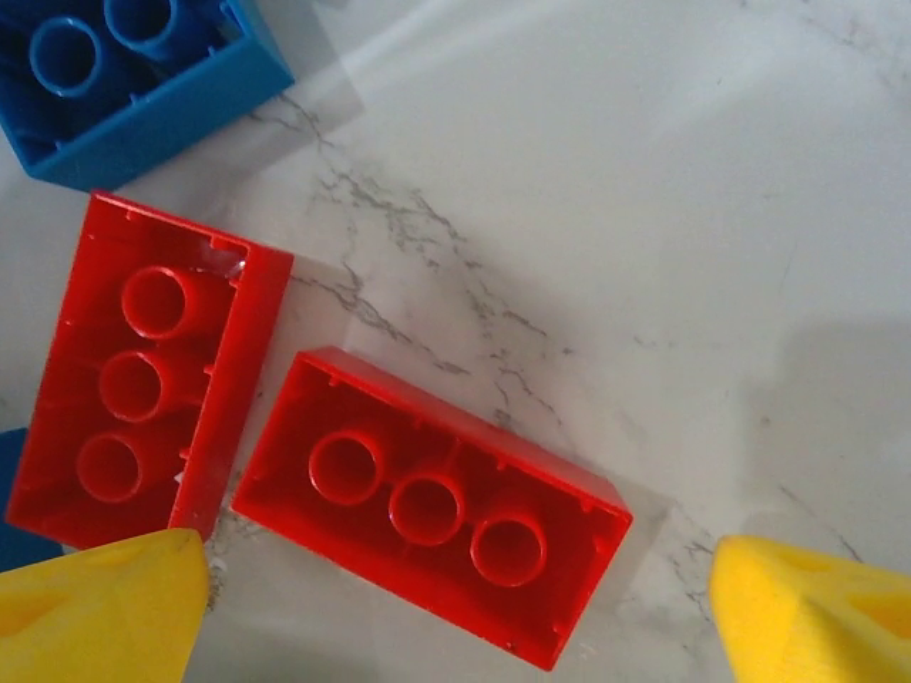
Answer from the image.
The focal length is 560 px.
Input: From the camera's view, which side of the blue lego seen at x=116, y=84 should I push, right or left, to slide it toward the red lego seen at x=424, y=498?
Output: left
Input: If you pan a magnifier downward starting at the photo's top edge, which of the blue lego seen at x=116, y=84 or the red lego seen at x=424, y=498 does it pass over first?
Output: the blue lego
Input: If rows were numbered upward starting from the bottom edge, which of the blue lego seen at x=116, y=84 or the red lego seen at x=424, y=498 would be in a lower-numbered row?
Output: the red lego
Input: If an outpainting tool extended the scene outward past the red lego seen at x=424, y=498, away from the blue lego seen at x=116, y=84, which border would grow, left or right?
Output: right
